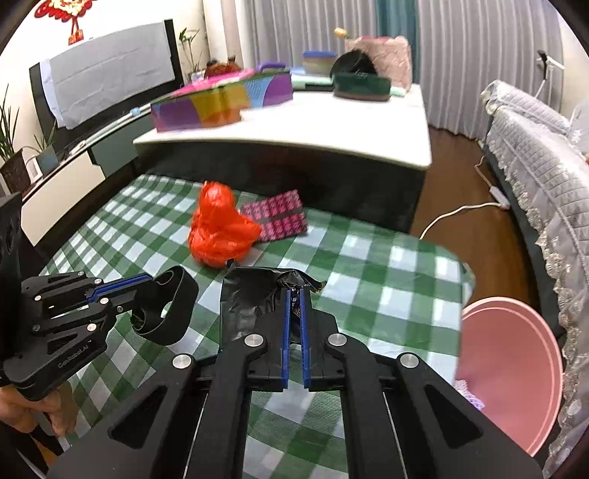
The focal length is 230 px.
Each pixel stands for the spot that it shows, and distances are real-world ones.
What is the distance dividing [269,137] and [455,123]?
2.01 m

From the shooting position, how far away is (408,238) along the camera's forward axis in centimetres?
26.3

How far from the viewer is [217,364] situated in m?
0.07

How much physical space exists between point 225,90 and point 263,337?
1.190ft

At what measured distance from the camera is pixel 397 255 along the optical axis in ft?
0.81

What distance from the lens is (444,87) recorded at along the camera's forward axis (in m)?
1.28

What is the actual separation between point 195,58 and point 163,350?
81.91 inches

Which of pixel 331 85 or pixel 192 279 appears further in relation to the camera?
pixel 331 85

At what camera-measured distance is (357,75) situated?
43.6 cm

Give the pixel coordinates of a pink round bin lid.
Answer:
(510,369)

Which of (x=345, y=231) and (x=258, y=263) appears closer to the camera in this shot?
(x=258, y=263)

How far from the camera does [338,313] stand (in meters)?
0.21

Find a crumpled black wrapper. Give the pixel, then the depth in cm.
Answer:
(253, 294), 13.2 cm

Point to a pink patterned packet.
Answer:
(275,218)

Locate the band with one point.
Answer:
(170, 309)

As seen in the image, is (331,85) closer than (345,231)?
No

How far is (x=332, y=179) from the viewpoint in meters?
0.27

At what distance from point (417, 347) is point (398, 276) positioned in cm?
8.1

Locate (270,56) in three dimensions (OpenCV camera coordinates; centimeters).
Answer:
(-22.7, -175.6, 170.6)

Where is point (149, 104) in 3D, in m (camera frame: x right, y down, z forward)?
(-0.958, -0.890, 1.119)

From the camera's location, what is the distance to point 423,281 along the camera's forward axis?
8.58 inches
